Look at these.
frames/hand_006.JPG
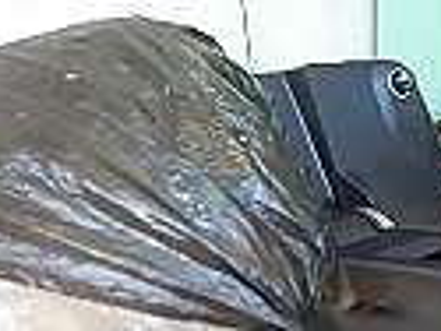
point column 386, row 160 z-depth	0.525 m
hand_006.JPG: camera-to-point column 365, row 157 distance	0.516 m
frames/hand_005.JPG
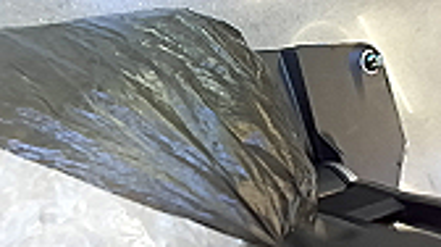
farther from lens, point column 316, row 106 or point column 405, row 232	point column 316, row 106
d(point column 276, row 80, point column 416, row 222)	0.340 m
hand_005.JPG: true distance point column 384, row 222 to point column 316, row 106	0.255 m
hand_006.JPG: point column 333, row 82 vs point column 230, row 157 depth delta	0.392 m
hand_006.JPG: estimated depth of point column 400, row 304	0.248 m
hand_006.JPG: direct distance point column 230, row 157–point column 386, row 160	0.466 m
